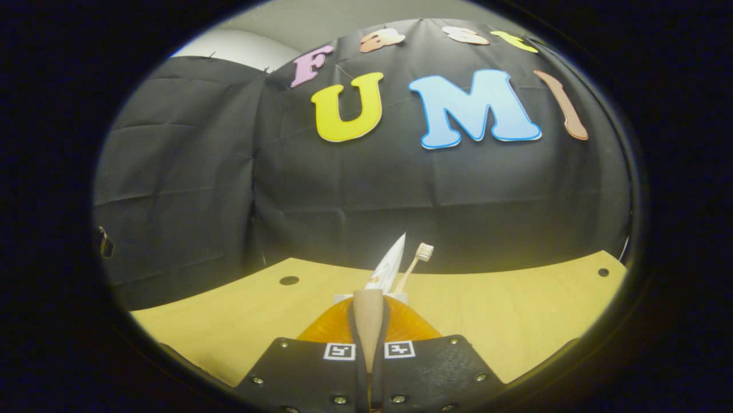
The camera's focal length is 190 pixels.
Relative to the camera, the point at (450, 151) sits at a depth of 44.2 cm.
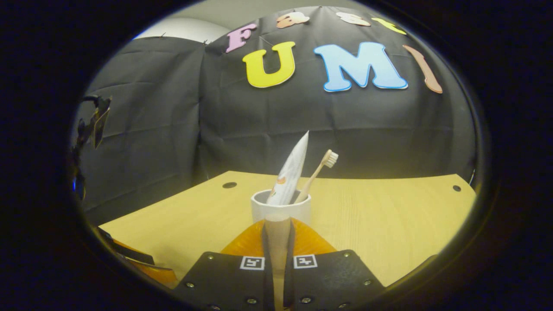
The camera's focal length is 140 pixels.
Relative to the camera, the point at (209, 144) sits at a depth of 86.8 cm.
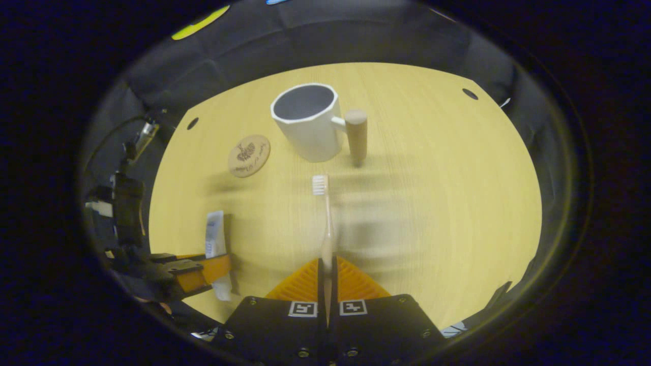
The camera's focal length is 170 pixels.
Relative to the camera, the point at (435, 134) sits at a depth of 23.0 cm.
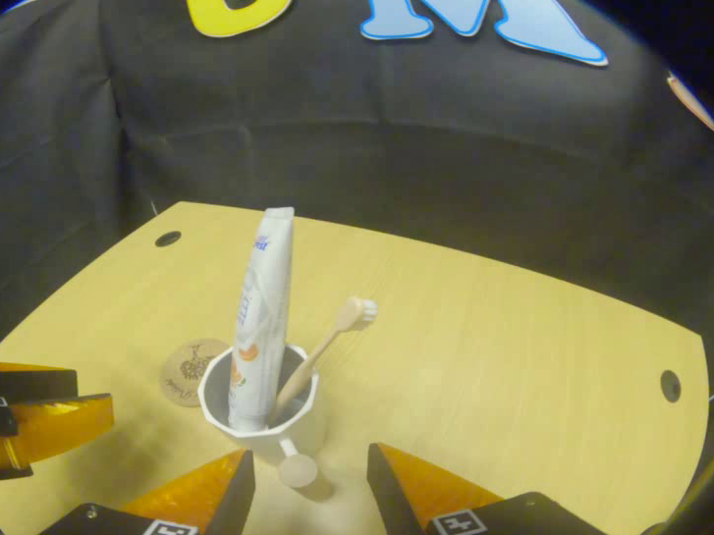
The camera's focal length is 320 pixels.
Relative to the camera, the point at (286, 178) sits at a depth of 62.0 cm.
